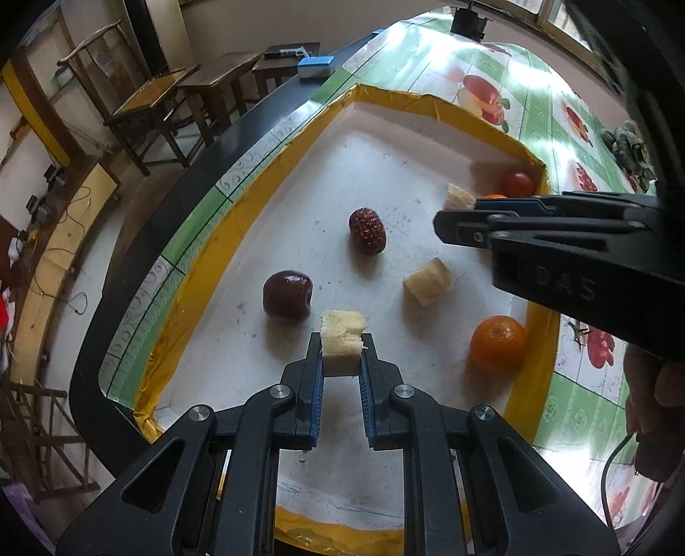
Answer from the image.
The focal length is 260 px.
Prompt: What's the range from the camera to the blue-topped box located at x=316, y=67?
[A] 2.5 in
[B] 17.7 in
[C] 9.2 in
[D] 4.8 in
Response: C

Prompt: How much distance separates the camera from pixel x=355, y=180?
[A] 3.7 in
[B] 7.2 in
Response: B

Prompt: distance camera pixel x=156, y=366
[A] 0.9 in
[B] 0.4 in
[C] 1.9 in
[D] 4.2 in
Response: D

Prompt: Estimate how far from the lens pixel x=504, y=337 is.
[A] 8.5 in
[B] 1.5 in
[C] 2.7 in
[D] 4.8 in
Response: D

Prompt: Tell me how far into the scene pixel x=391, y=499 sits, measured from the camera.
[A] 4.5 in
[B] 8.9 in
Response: A

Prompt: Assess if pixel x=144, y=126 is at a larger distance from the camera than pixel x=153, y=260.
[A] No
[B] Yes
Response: B

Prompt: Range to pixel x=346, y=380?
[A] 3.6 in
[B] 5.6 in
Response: B

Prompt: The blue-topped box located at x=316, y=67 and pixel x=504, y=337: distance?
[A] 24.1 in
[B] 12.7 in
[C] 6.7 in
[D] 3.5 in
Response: B

